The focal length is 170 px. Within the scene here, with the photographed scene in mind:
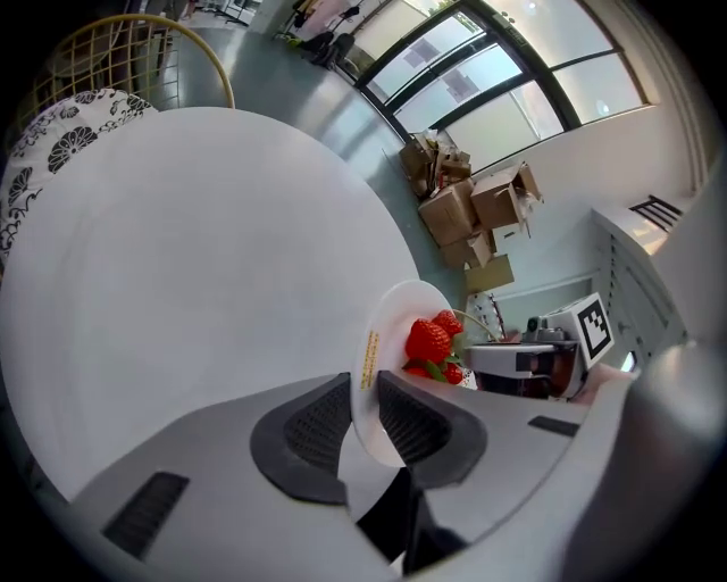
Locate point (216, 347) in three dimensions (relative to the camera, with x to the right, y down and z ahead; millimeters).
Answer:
(-98, 37, 90)

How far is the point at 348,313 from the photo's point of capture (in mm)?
167

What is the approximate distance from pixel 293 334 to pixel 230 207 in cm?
12.0

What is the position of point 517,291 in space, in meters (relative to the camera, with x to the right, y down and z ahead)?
(2.920, 0.016, 2.683)

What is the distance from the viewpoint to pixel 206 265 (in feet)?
0.32

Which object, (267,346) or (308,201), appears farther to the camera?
(308,201)

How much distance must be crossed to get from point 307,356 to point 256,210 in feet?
0.44

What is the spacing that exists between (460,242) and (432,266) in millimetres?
484

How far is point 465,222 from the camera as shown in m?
1.72

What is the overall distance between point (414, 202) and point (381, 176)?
1.840 ft

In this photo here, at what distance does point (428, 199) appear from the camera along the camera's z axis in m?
1.88

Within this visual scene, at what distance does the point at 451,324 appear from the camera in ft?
0.50

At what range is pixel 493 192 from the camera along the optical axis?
1458 millimetres

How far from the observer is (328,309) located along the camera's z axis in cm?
15.5

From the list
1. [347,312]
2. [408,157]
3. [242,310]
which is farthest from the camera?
[408,157]

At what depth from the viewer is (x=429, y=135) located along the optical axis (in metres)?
1.81

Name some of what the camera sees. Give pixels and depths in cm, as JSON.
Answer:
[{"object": "strawberries", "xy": [431, 341], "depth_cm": 13.6}]

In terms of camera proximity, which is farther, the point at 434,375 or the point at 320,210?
the point at 320,210
